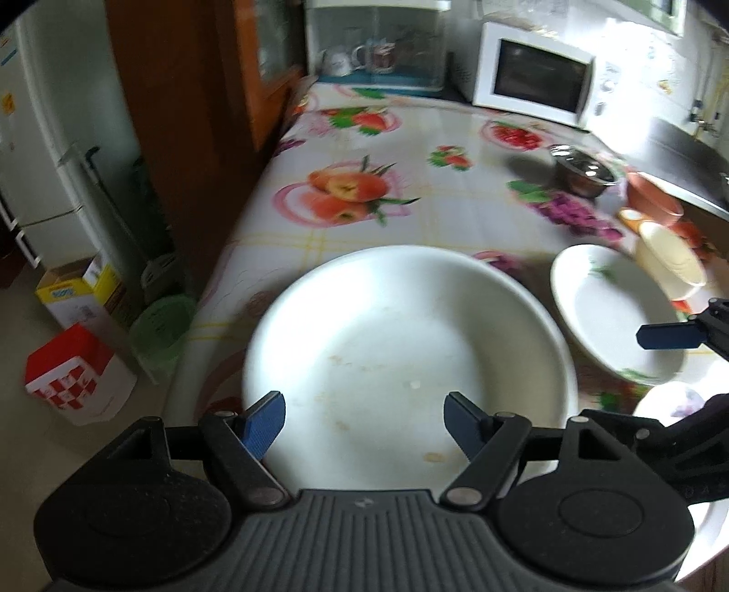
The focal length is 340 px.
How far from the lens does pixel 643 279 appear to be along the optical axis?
0.943 feet

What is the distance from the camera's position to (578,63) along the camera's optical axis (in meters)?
0.553

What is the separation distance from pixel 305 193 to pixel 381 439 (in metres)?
0.310

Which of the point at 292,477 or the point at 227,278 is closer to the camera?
the point at 292,477

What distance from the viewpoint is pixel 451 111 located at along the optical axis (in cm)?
62.2

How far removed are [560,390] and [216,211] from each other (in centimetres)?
71.0

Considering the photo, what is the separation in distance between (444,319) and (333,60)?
2.785 feet

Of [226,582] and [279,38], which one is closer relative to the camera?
[226,582]

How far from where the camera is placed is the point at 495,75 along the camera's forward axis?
635 millimetres

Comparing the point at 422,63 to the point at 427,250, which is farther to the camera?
the point at 422,63

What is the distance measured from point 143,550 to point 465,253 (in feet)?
1.144

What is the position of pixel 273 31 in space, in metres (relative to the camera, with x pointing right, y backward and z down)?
(-0.230, -0.607, -0.717)

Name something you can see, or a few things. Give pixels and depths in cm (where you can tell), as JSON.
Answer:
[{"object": "steel bowl", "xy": [583, 171]}, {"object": "cream bowl", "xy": [669, 259]}, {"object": "green basket", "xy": [160, 329], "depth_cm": 99.2}, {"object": "steel sink", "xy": [683, 154]}, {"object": "pink bowl", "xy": [651, 197]}, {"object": "fruit-print tablecloth", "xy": [456, 214], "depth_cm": 38.3}]

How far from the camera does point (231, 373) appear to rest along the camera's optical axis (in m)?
0.247

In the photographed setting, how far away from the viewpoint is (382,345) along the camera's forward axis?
268mm

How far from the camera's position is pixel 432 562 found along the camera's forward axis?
43mm

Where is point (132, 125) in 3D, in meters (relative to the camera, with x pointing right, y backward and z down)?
(-0.475, -0.489, -0.391)

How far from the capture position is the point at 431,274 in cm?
28.1
